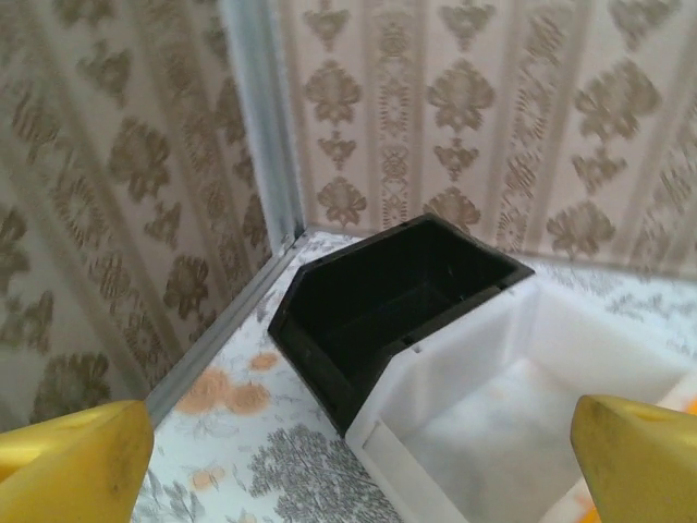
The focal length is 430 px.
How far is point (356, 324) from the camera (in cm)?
40.2
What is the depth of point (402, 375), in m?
0.263
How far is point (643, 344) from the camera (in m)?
0.261
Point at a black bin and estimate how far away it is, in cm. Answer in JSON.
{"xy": [359, 304], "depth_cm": 40.0}
